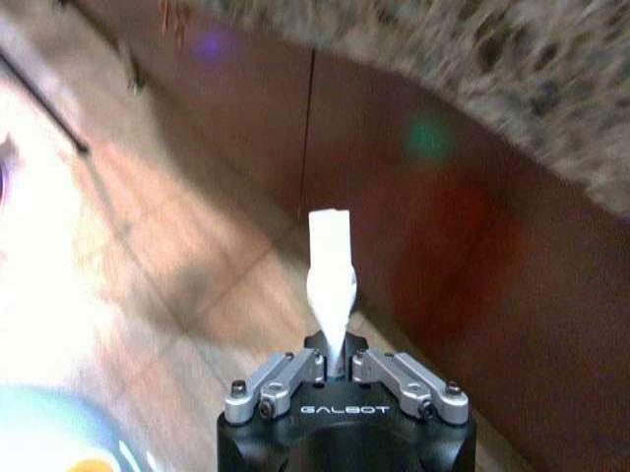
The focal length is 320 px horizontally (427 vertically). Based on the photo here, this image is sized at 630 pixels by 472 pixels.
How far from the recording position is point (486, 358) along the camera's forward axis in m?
0.513

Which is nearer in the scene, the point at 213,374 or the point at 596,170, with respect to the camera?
the point at 596,170

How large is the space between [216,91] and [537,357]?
2.405ft

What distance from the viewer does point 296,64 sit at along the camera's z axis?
1.749 feet

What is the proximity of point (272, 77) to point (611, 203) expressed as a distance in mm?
505

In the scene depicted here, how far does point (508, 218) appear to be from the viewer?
39.6cm

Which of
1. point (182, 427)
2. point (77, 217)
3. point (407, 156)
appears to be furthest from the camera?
point (77, 217)

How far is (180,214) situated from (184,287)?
7.44 inches

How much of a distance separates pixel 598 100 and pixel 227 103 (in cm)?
66.3

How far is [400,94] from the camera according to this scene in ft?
1.406

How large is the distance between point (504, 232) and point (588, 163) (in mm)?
138

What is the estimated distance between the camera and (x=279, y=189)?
0.734m

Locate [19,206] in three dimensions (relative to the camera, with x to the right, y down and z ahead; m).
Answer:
(-0.792, -0.074, 0.843)

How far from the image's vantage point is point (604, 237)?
331mm

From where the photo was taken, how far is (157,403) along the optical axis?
0.692 meters

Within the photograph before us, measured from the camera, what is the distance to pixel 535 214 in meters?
0.370

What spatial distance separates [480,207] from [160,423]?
68.5 cm

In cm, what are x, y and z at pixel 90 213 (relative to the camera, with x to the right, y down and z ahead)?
(-63.6, -6.1, 88.8)

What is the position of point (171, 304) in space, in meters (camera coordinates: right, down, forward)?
(-0.371, 0.117, 0.811)

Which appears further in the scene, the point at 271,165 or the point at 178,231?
the point at 178,231

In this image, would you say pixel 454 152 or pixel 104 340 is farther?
pixel 104 340

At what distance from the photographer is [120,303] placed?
2.566ft

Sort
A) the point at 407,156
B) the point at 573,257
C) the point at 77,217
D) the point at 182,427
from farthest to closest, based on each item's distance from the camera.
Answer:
the point at 77,217, the point at 182,427, the point at 407,156, the point at 573,257
